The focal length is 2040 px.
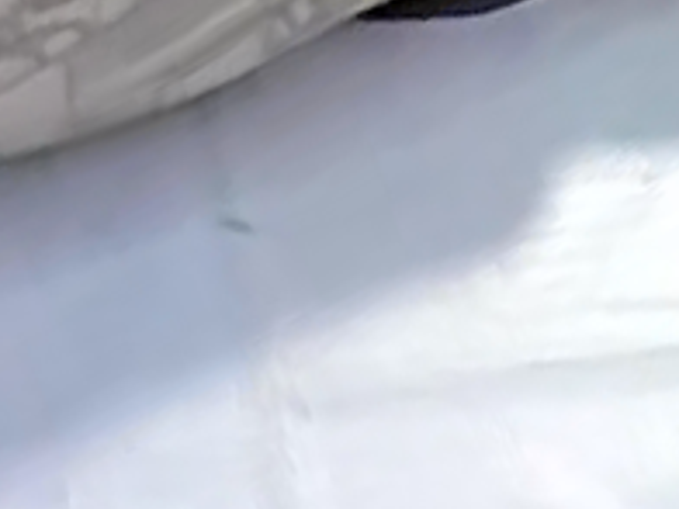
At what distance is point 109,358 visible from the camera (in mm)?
382

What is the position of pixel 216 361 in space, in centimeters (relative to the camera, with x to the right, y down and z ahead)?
(-2.3, 2.0, 38.0)

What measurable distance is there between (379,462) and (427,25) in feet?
0.436

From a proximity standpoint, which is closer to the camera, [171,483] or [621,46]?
[171,483]

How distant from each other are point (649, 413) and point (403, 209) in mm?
73

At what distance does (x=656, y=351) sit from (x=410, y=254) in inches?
2.09

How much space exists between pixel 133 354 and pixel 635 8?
16.3 cm

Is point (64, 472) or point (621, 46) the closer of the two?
point (64, 472)

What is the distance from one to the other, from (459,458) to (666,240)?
0.075 meters

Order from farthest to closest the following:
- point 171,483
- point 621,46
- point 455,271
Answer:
point 621,46, point 455,271, point 171,483

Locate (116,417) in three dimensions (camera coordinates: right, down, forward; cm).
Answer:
(-4.1, 3.0, 37.3)

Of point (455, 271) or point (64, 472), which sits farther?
point (455, 271)

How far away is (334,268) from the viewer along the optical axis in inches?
15.93

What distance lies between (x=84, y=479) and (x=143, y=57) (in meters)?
0.085

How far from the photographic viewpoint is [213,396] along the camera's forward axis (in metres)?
0.371

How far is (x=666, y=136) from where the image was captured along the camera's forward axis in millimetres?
441

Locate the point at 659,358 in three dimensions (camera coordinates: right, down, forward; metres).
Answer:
(0.060, 0.020, 0.387)

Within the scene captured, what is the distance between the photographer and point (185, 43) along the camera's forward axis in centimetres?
39.4

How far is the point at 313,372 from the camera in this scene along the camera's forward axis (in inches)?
14.93

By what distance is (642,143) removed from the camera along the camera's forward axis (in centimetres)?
44.0

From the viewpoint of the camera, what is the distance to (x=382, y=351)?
38.6cm

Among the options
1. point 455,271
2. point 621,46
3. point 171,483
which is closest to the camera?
point 171,483

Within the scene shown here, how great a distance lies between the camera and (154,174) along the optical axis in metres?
0.422
